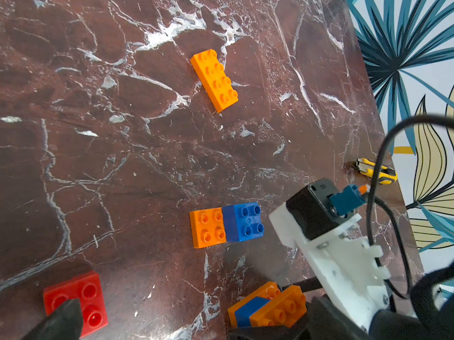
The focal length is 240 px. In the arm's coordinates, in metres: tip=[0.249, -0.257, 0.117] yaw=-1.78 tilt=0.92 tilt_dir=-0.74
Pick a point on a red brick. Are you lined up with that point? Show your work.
Red brick: pixel (90, 303)
Where the gripper would land if lowered vertically: (116, 281)
Gap right in the picture ≈ -0.020 m
Gap up in the picture ≈ -0.009 m
Picture right, in the arm's axes = (cos(yaw), sin(yaw)) = (cos(-1.78), sin(-1.78)) = (-0.208, -0.978)
Picture up, in the arm's axes = (-sin(yaw), cos(yaw)) = (0.978, -0.208)
Move = gap right × picture right + gap up × picture up = -0.020 × (-0.208, -0.978) + (-0.009) × (0.978, -0.208) = (-0.005, 0.021) m
New position = tip + move = (0.249, -0.257) + (-0.005, 0.021) = (0.244, -0.236) m
Distance to move = √((-0.005)² + 0.021²) = 0.022 m
Lined up (within 0.02 m)? 0.022 ≥ 0.02, so no
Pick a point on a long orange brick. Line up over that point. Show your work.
Long orange brick: pixel (215, 80)
Where the gripper would land if lowered vertically: (116, 281)
Gap right in the picture ≈ 0.087 m
Gap up in the picture ≈ 0.193 m
Picture right, in the arm's axes = (cos(yaw), sin(yaw)) = (cos(-1.78), sin(-1.78)) = (-0.208, -0.978)
Picture up, in the arm's axes = (-sin(yaw), cos(yaw)) = (0.978, -0.208)
Move = gap right × picture right + gap up × picture up = 0.087 × (-0.208, -0.978) + 0.193 × (0.978, -0.208) = (0.171, -0.125) m
New position = tip + move = (0.249, -0.257) + (0.171, -0.125) = (0.420, -0.382) m
Distance to move = √(0.171² + (-0.125)²) = 0.212 m
Already lined up (within 0.02 m)? 0.212 ≥ 0.02, so no
